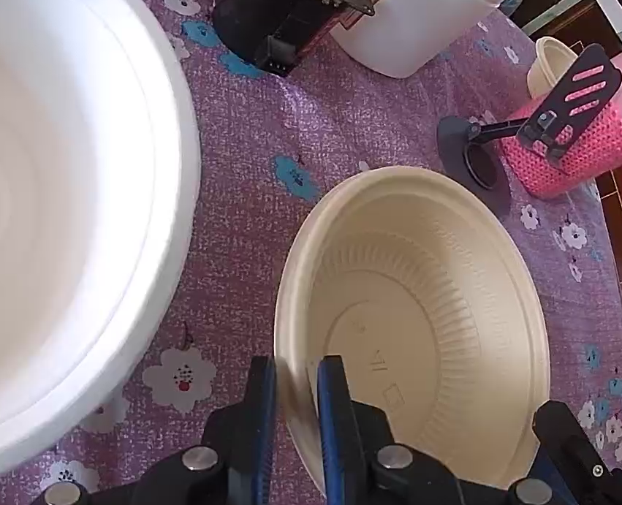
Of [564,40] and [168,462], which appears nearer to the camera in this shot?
[168,462]

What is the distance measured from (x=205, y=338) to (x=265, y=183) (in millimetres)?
72

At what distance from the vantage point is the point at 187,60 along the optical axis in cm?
18.8

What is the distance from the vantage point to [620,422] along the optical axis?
12.19 inches

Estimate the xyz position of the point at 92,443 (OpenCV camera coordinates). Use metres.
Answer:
(-0.068, 0.060, 0.120)

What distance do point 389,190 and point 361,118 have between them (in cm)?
8.6

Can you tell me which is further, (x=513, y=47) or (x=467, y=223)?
(x=513, y=47)

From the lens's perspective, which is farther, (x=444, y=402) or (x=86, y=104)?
(x=444, y=402)

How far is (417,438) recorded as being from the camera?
188 millimetres

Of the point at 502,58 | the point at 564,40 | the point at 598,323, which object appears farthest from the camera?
the point at 564,40

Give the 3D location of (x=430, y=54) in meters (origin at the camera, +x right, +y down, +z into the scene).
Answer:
(0.076, -0.125, 0.257)

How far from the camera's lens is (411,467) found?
0.075 meters

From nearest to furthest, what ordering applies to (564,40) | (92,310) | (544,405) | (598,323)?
1. (92,310)
2. (544,405)
3. (598,323)
4. (564,40)

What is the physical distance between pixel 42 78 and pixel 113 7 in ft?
0.129

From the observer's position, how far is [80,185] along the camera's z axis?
12.9 cm

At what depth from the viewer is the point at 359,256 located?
0.608 feet

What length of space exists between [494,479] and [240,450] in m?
0.133

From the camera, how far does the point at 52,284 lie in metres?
0.125

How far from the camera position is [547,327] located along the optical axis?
289mm

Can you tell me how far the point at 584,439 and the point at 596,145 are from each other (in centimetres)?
21.6

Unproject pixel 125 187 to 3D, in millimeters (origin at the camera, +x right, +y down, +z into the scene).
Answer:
(-51, -18, 116)

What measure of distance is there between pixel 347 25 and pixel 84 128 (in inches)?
6.91

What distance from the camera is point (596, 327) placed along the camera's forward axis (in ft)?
1.074
